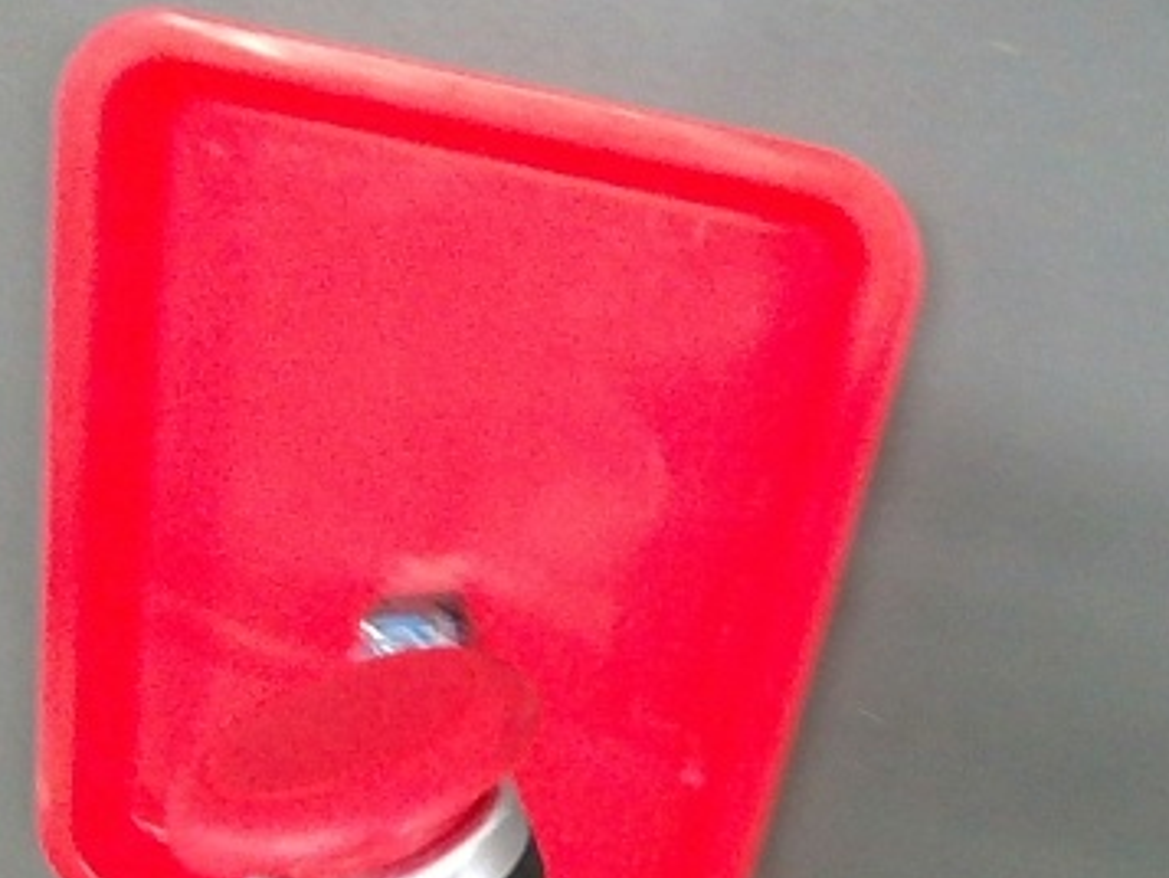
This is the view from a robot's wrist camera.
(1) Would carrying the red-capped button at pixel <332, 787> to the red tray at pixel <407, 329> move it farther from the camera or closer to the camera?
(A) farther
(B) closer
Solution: A
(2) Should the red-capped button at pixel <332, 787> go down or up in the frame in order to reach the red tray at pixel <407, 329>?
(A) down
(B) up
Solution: B
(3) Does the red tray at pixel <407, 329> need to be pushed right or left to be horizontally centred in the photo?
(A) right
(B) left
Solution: A
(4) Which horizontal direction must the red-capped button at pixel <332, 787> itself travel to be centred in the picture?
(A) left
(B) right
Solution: B
